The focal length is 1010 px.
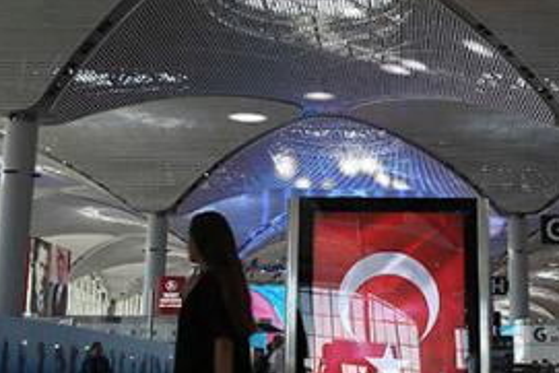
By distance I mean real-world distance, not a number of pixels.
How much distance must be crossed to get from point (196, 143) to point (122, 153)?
3.47m

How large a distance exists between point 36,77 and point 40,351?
30.8 feet

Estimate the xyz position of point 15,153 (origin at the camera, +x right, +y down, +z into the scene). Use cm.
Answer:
(-802, -100, 3184)

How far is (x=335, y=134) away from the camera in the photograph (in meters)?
41.1

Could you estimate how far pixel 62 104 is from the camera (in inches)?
1261

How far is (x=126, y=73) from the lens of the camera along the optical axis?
30841mm

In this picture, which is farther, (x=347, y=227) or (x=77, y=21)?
(x=77, y=21)

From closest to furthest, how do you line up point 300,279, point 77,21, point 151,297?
1. point 300,279
2. point 77,21
3. point 151,297

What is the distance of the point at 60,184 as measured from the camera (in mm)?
49903

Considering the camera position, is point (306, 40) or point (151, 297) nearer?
point (306, 40)

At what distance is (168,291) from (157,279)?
2.67 metres

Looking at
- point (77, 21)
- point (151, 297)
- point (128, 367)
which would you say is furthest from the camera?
point (151, 297)

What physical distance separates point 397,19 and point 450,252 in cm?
2252

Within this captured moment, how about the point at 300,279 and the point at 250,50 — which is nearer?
the point at 300,279

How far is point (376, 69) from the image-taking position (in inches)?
1227

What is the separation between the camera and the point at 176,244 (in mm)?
67705

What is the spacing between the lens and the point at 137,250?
239 feet

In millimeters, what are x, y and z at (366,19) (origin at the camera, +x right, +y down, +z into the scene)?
(2361, -4532, 27310)

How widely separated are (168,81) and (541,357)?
78.2 ft

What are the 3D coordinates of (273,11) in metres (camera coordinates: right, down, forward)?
(-0.14, -4.69, 27.20)

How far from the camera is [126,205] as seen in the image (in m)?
50.1

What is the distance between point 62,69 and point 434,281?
84.5ft

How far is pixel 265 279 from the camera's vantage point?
54241mm
